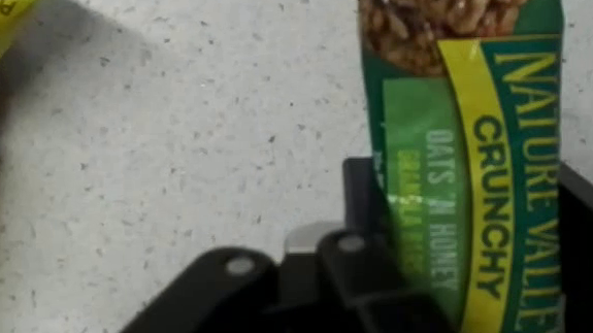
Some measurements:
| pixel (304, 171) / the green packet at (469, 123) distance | 12 centimeters. |
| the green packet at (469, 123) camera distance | 14 centimeters. |
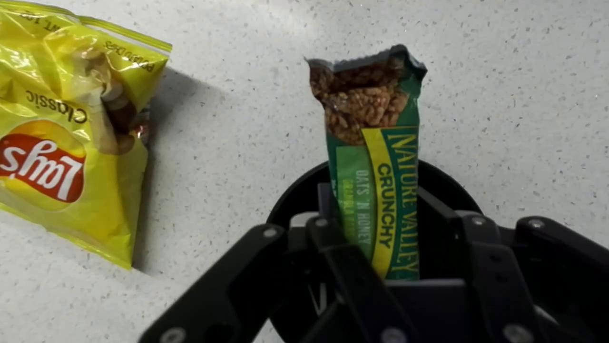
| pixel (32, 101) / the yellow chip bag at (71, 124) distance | 3 centimeters. |
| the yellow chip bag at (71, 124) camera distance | 21 centimeters. |
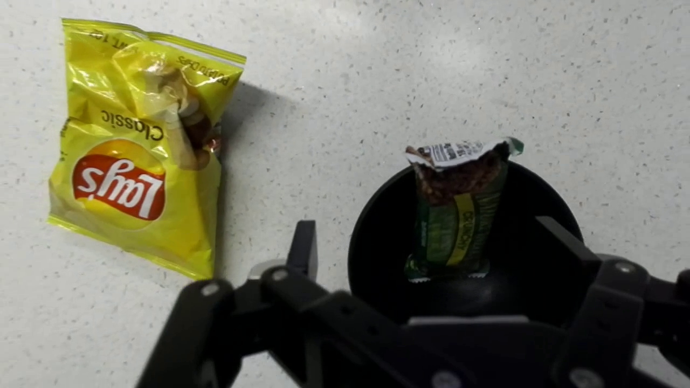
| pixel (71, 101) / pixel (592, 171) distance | 33 centimeters. |
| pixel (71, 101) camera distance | 24 centimeters. |
